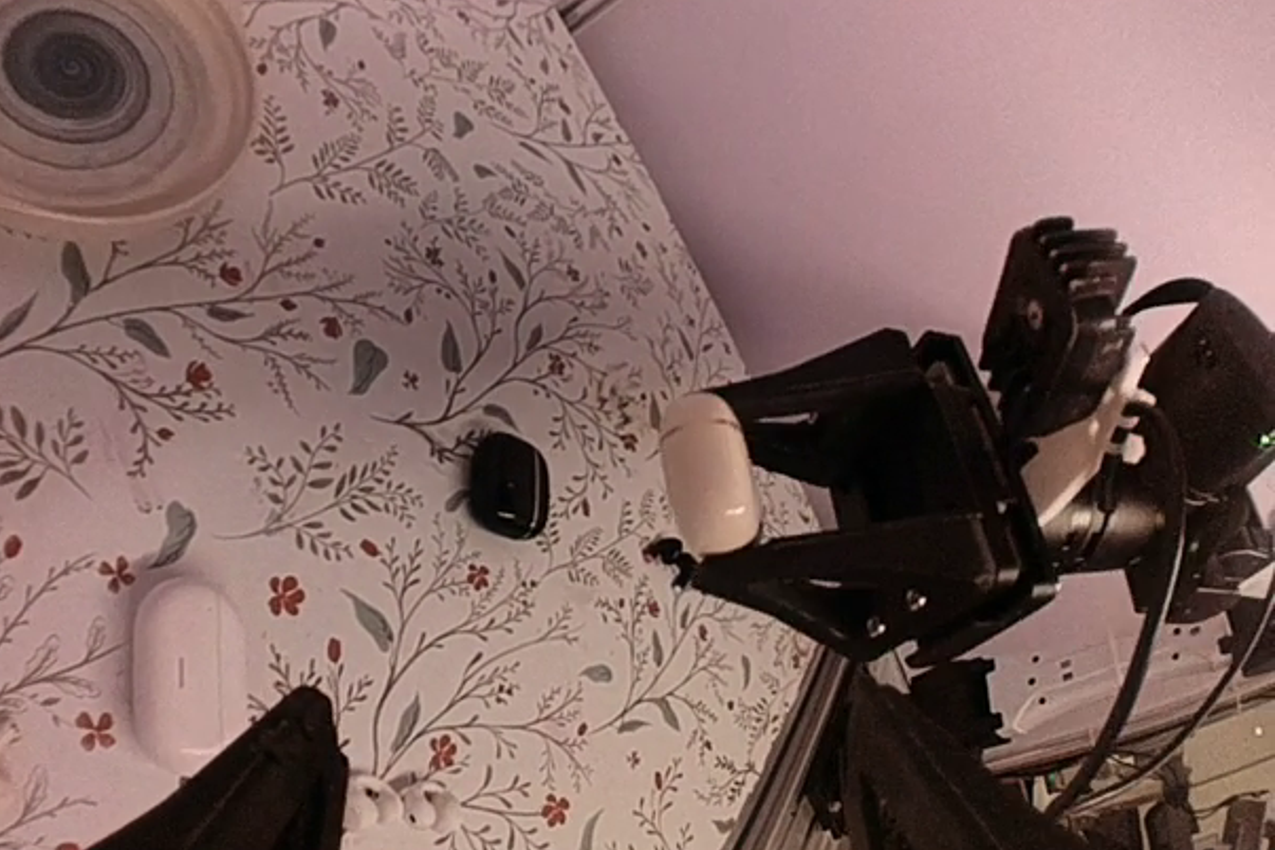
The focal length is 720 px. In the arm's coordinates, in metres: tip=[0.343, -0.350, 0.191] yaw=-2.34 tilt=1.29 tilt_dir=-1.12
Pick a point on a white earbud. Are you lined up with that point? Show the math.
White earbud: pixel (432, 808)
Where the gripper would land, going straight down: (183, 750)
Gap right in the picture ≈ 0.102 m
Gap up in the picture ≈ -0.002 m
Picture right, in the arm's axes = (cos(yaw), sin(yaw)) = (cos(-2.34), sin(-2.34)) = (-0.696, -0.718)
Picture up, in the arm's axes = (-sin(yaw), cos(yaw)) = (0.718, -0.696)
Move = gap right × picture right + gap up × picture up = 0.102 × (-0.696, -0.718) + (-0.002) × (0.718, -0.696) = (-0.072, -0.072) m
Goal = tip + move = (0.343, -0.350) + (-0.072, -0.072) = (0.271, -0.422) m
Length of the move = √((-0.072)² + (-0.072)²) = 0.102 m
Lined up (within 0.02 m)? 0.102 ≥ 0.02, so no
